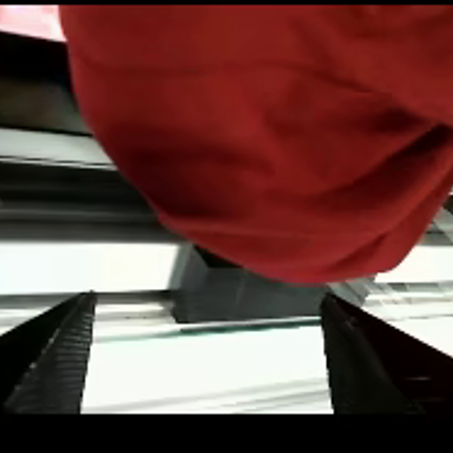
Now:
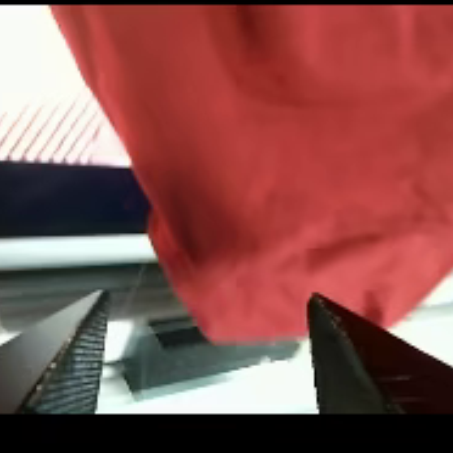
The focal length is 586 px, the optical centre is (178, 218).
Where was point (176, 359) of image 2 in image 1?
[226, 291]
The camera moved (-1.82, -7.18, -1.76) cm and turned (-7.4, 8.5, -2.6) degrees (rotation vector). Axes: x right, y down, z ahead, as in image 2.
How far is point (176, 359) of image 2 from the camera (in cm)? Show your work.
Same point in image 1: (226, 291)
Lens distortion: small
Without the rotation = (226, 291) rotated by (7.4, -8.5, 2.6) degrees = (137, 215)
Parallax in y = 215 - 359 = -144 px
Pixels from centre = 215 - 218 = -3 px
Depth = (focal length · move down - pixels from centre · move ahead) / parallax = (586 · (-7.18) - (-3) · (-1.76)) / (-144) = (-4207.48 - 5.28) / (-144) = -4212.76 / (-144) = 29.3 cm
